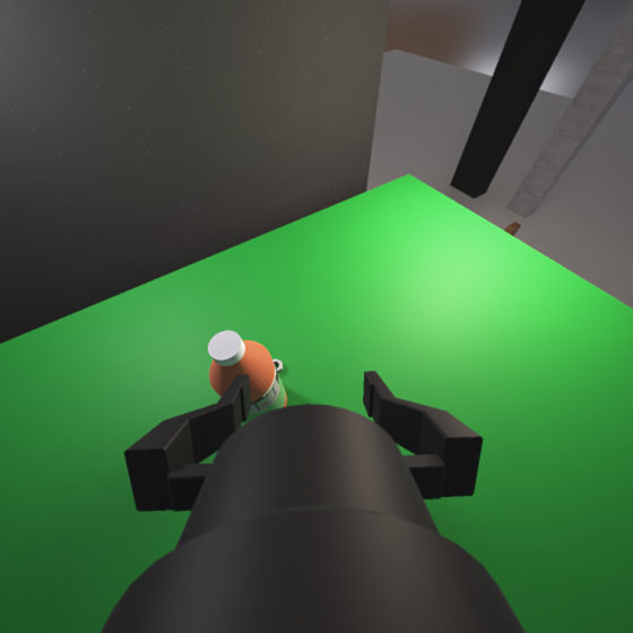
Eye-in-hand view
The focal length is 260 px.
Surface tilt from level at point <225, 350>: 0°
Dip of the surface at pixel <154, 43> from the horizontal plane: 90°
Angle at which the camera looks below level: 56°
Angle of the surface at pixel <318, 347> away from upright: 90°
